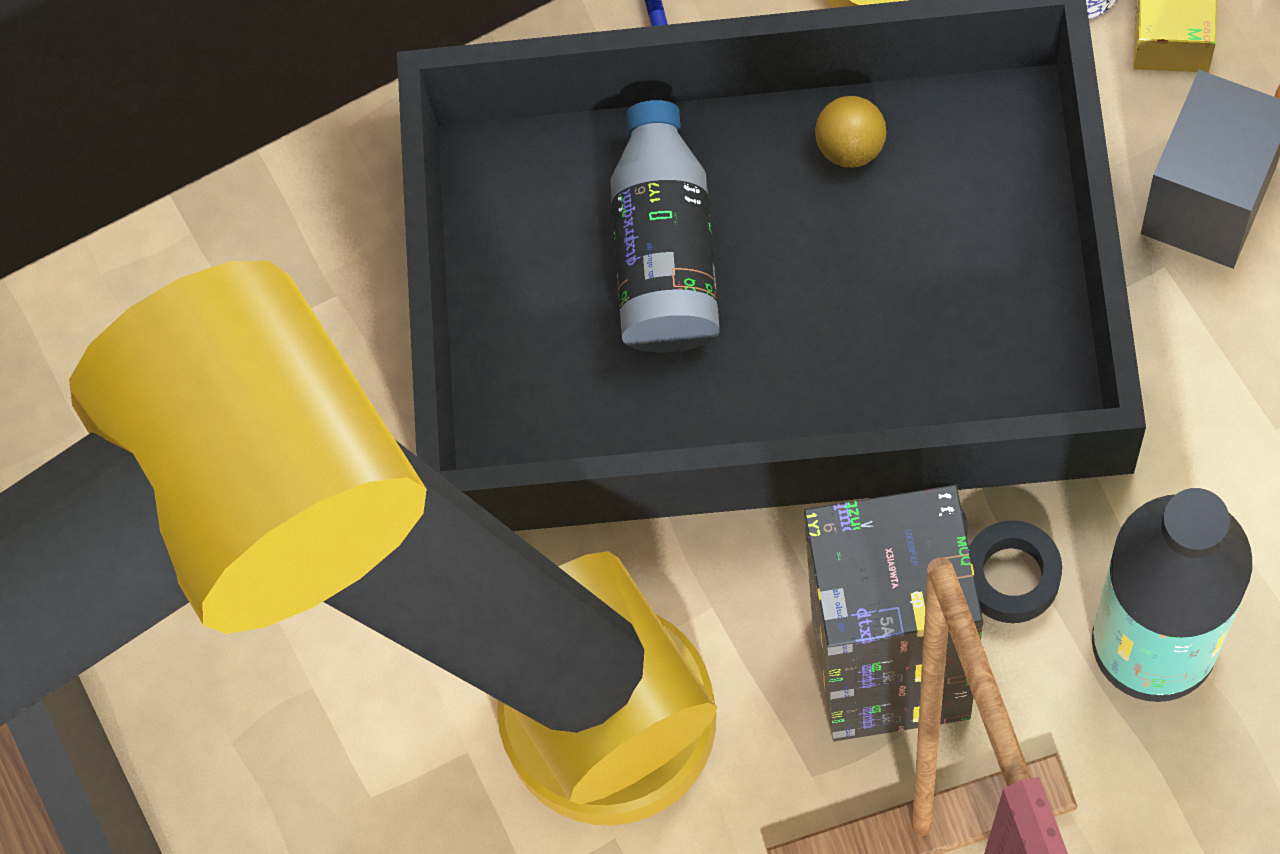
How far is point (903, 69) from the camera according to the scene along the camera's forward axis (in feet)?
5.37

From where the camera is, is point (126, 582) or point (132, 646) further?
point (132, 646)

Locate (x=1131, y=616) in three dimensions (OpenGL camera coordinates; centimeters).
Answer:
(23.9, -9.2, -140.3)

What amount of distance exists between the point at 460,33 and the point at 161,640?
2.436 ft

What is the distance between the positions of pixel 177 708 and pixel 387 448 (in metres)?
0.64

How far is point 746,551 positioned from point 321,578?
1.974 ft

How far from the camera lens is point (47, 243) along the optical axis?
2.15 metres

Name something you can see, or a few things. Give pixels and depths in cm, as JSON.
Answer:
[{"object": "bottle", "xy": [1170, 595], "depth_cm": 136.7}, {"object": "box", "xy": [884, 606], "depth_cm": 135.0}]

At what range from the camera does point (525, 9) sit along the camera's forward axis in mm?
2193

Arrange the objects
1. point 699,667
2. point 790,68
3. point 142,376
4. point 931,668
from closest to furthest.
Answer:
1. point 142,376
2. point 931,668
3. point 699,667
4. point 790,68

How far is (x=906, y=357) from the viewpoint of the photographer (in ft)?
5.22

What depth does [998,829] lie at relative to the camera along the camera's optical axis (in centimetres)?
107.3

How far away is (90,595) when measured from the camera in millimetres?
958

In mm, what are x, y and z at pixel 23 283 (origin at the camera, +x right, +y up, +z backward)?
(-353, 82, -1651)

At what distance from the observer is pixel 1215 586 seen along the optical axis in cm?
136.4

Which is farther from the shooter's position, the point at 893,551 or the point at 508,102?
the point at 508,102

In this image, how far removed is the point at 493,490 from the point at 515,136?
0.25 meters

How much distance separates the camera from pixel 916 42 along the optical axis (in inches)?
63.24
